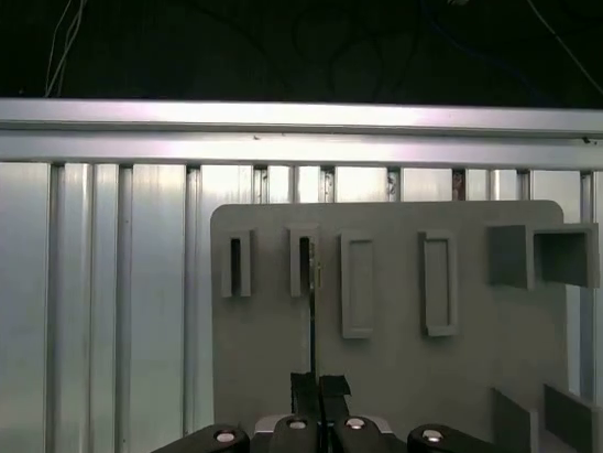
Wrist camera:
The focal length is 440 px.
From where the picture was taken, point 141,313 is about 25.3 centimetres away.
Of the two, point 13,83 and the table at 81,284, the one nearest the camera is the table at 81,284.
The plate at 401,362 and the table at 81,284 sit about 19.1 centimetres from each other.
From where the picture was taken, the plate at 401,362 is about 25.2 centimetres away.
